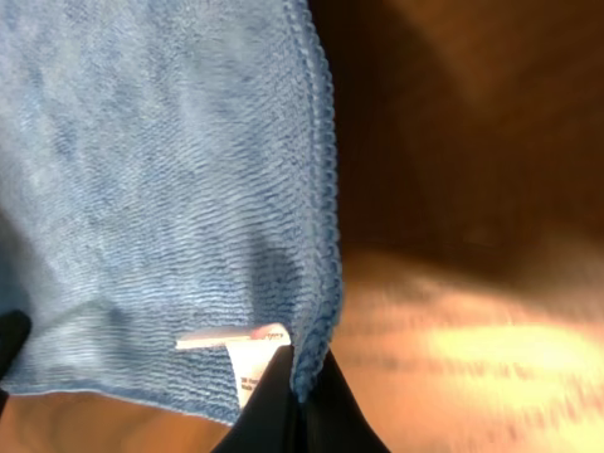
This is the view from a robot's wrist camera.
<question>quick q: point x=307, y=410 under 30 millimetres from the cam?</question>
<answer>no</answer>
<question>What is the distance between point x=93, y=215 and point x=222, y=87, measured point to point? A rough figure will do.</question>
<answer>97 millimetres</answer>
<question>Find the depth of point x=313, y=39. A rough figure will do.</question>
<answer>101 millimetres</answer>
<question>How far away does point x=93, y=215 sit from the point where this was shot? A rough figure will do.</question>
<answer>183 millimetres</answer>
